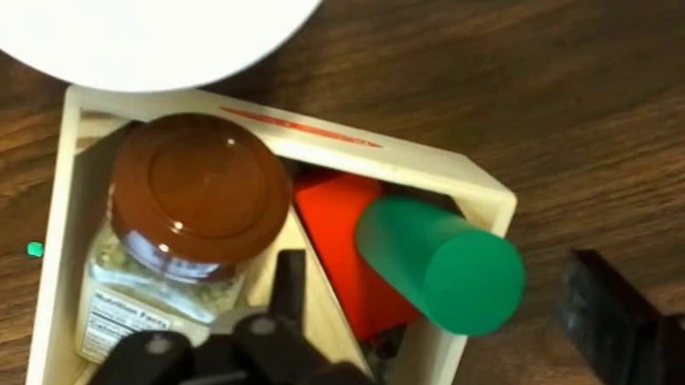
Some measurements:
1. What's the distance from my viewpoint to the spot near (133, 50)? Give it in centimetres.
12.2 cm
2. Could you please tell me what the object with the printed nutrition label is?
A jar with a brown lid.
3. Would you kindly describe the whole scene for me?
A pale wooden box with a divider sits on a dark wood-grain surface, holding a brown-lidded jar on one side and a red block and a green cylinder on the other. Part of a round white object shows at the top left, and a small green piece lies to the left of the box. Black gripper parts are visible along the bottom and at the right edge.
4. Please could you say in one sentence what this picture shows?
It shows a close view from above of an open, divided wooden box containing a jar, a red block and a green cylinder, with black gripper parts nearby.
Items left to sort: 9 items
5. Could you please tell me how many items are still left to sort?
9 items
